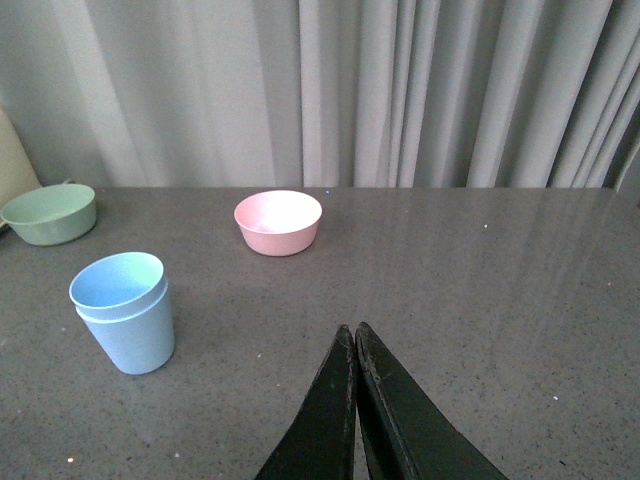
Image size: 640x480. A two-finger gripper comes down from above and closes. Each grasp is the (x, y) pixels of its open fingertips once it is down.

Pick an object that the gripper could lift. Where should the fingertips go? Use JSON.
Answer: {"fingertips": [[71, 322], [176, 285]]}

